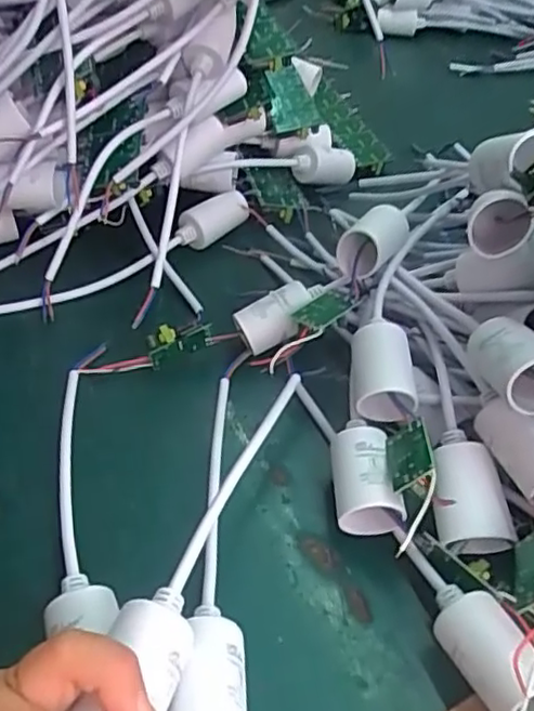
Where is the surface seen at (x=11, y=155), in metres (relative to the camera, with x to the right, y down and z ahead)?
(-0.151, -0.119, 0.401)

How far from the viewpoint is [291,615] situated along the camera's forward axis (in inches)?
11.25

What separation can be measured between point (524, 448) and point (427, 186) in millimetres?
205

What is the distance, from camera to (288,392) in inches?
13.61

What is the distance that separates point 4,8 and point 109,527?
346 mm

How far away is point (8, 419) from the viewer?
0.35m

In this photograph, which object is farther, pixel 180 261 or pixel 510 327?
pixel 180 261

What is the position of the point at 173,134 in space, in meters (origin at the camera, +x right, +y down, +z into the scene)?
(-0.056, -0.133, 0.412)

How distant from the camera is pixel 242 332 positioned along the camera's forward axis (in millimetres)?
387

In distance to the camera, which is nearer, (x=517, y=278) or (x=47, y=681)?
(x=47, y=681)

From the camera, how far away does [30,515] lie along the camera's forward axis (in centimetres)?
31.5

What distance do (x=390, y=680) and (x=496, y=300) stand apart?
7.20 inches

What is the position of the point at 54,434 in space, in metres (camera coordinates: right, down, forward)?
(-0.109, 0.041, 0.349)

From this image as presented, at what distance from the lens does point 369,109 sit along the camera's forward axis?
0.81 metres

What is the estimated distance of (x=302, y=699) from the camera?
0.26 m

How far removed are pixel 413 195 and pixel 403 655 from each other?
273 millimetres

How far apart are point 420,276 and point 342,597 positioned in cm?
18.0

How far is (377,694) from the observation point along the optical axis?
26.6cm

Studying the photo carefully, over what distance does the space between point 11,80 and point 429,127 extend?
0.52 meters

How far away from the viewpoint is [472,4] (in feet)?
2.48

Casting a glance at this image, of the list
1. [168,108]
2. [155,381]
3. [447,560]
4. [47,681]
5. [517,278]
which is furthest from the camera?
[168,108]

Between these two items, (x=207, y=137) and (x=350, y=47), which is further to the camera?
(x=350, y=47)

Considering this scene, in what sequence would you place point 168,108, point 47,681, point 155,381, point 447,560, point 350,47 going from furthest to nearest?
point 350,47 → point 168,108 → point 155,381 → point 447,560 → point 47,681
